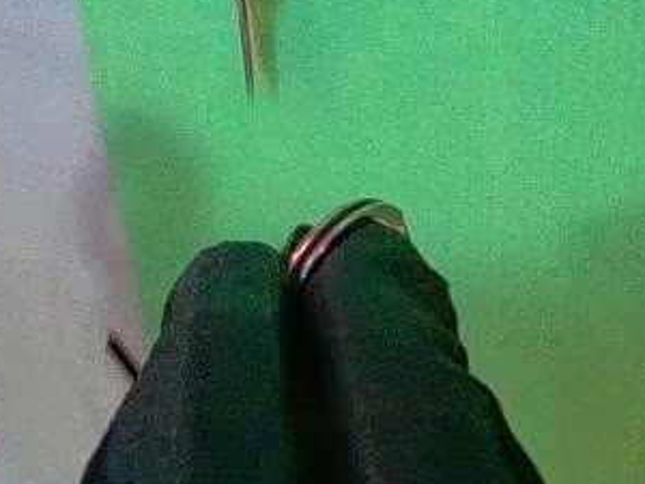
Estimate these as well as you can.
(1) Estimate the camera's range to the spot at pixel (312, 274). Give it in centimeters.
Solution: I'd estimate 8.8 centimeters.
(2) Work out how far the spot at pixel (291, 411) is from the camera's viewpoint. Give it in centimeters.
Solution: Looks like 7.0 centimeters.
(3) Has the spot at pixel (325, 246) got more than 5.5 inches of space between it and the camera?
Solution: no
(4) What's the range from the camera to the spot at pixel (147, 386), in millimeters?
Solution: 71 millimeters from the camera.
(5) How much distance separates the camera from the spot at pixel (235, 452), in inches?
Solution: About 2.5 inches.
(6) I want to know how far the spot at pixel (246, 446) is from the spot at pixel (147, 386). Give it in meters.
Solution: Roughly 0.012 meters.
